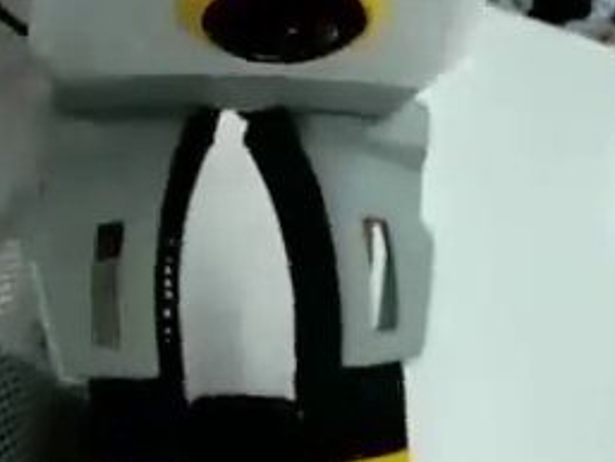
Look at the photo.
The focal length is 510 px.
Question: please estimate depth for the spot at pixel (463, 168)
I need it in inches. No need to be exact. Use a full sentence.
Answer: Along the camera's viewing axis, the spot at pixel (463, 168) is 12 inches out.

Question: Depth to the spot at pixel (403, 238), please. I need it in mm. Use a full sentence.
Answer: From the lens, the spot at pixel (403, 238) is about 120 millimetres away.

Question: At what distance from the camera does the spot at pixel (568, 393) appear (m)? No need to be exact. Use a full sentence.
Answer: From the lens, the spot at pixel (568, 393) is about 0.19 metres away.

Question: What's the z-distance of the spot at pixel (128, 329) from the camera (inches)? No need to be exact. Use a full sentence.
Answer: The spot at pixel (128, 329) appears at a camera distance of 4 inches.

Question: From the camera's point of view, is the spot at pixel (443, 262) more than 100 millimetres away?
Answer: yes

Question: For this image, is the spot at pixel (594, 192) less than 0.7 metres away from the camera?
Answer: yes

